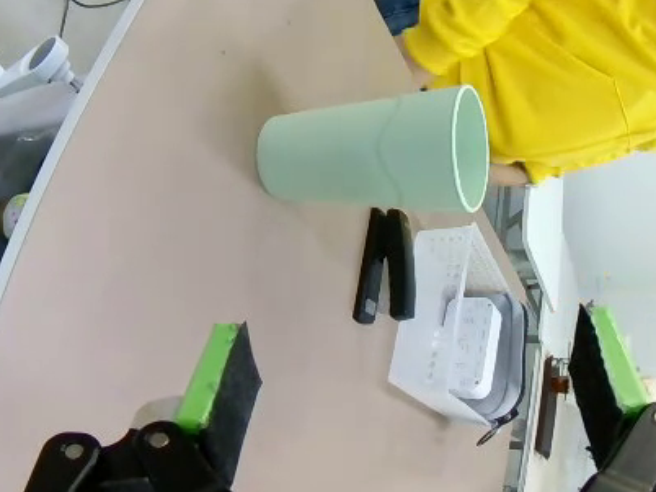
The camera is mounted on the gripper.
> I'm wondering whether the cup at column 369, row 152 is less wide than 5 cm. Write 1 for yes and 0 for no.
0
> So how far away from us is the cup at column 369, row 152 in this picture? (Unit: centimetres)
I'd estimate 39.3 cm.
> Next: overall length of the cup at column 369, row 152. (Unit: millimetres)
Best guess, 176 mm.
